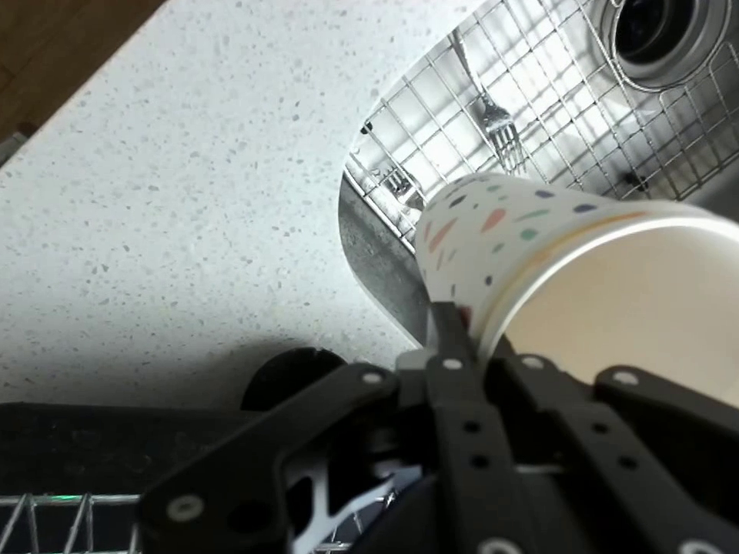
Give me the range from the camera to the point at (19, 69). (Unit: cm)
104.7 centimetres, roughly.
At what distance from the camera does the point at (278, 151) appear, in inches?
11.7 inches or so.
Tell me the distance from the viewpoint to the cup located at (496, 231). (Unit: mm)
About 171 millimetres from the camera.
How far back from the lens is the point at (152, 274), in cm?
About 31.5 centimetres from the camera.
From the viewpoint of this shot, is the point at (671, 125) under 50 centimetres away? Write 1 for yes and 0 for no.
0
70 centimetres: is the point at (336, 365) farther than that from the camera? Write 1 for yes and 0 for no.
0
